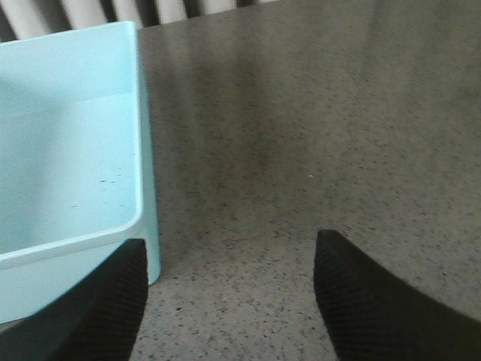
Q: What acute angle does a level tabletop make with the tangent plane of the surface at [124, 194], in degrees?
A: 1
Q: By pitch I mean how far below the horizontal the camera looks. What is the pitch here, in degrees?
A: 50
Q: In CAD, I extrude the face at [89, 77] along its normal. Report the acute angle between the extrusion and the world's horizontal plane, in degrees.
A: 0
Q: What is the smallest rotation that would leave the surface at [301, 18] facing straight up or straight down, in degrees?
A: 0
